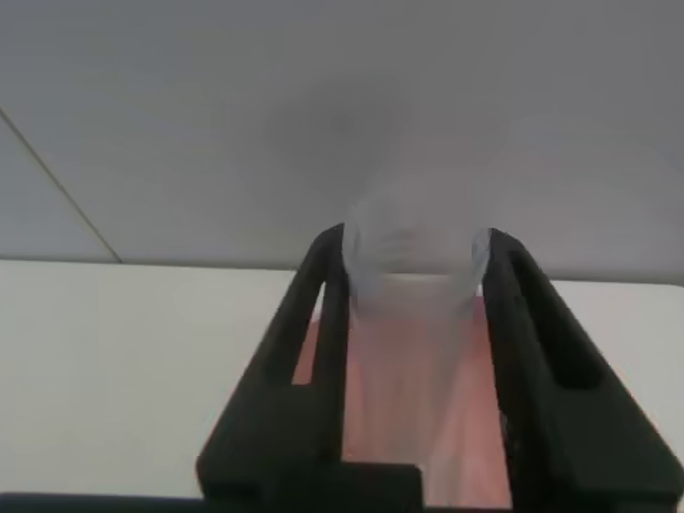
depth from camera for point (399, 128)
=> Around 0.214 m
Say the depth of point (299, 402).
=> Around 0.076 m
Nearer to camera: point (574, 40), or point (194, 309)?
=> Point (574, 40)
closest to cam between point (103, 133) and point (488, 127)?
=> Point (488, 127)
Can you measure point (299, 402) to point (399, 128)?
=> Around 0.164 m
Looking at this photo, what's the depth of point (123, 73)?
=> Around 0.212 m
How far apart are point (123, 73) and point (488, 127) in real space, point to point?
=> Around 0.165 m
